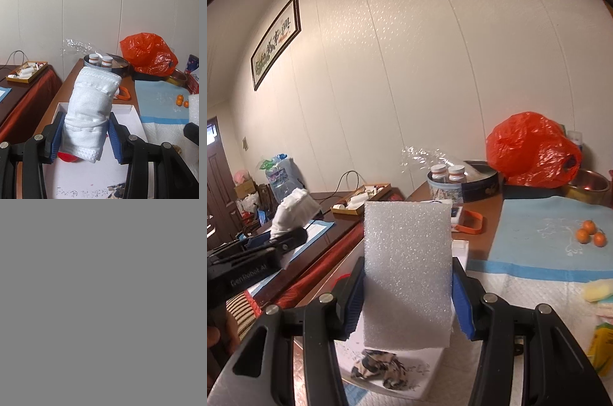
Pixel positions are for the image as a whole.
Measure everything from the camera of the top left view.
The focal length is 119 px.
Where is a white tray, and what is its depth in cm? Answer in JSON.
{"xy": [135, 115], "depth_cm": 35.0}
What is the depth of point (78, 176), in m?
0.216
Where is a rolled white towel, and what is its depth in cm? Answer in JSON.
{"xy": [92, 109], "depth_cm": 9.5}
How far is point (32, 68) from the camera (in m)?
0.781
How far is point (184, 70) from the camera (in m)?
0.730
